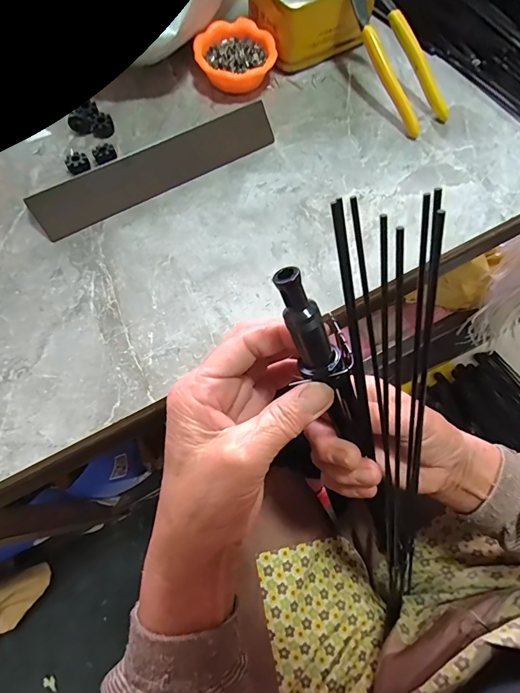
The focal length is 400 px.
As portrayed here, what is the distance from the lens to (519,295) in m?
0.86

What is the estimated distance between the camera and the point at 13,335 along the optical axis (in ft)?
0.97

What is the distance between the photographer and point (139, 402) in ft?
0.92

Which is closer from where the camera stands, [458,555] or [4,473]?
[4,473]

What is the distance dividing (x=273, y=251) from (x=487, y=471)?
0.24 metres

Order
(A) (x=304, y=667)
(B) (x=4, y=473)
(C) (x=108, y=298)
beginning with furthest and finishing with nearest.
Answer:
(A) (x=304, y=667), (C) (x=108, y=298), (B) (x=4, y=473)

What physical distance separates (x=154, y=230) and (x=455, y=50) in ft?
1.24

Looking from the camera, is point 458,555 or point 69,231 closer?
point 69,231

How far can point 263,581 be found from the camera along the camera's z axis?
0.38m

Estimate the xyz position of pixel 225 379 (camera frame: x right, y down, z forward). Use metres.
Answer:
(-0.019, 0.018, 0.215)

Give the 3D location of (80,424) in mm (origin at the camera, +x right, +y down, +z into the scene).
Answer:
(-124, 54, 274)

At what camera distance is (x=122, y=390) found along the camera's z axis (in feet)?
0.93

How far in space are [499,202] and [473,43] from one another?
7.63 inches

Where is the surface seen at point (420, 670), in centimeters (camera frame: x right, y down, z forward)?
(12.4, 25.1, 30.8)

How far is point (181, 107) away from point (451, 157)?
0.868ft

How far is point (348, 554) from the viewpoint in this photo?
44.0cm

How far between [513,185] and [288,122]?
0.717 feet

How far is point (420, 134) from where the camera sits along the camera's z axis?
386 millimetres

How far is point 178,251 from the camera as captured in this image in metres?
0.33

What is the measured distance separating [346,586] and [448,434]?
8.56 inches

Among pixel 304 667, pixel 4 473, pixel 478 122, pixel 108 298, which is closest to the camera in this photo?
pixel 4 473

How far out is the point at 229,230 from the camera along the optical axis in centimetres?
33.7

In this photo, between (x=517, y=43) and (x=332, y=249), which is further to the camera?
(x=517, y=43)
